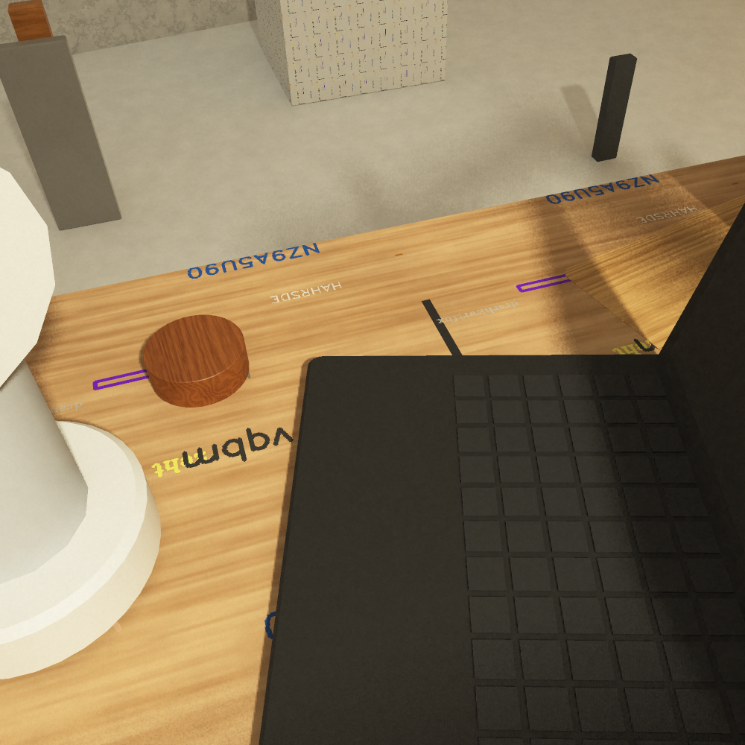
<question>which is deeper point <21, 403> or point <366, 69>
(a) point <366, 69>
(b) point <21, 403></question>
<answer>a</answer>
<question>For this image, determine the depth of the cylinder near <197, 360>.
(a) 416 millimetres
(b) 890 millimetres</question>
<answer>a</answer>
<question>Does point <4, 695> fall at a range of less than 500 millimetres from the camera?
(a) No
(b) Yes</question>
<answer>b</answer>
<question>Point <687, 734>: less than 100 millimetres from camera?
(a) Yes
(b) No</question>
<answer>b</answer>
<question>I want to know how far point <443, 629> is from the camera.
(a) 587 millimetres
(b) 307 millimetres
(c) 161 millimetres
(d) 84 millimetres</question>
<answer>b</answer>
